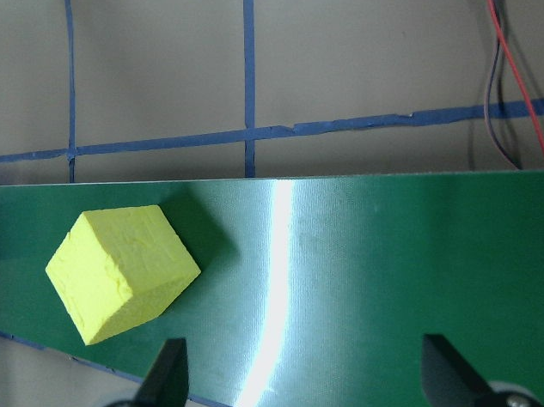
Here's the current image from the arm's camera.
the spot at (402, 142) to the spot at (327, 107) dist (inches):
2.5
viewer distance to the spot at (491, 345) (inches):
7.4
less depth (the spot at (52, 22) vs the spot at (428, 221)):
spot at (428, 221)
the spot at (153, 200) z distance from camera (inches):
11.6
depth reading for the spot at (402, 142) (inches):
10.7
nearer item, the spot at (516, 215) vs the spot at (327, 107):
spot at (516, 215)
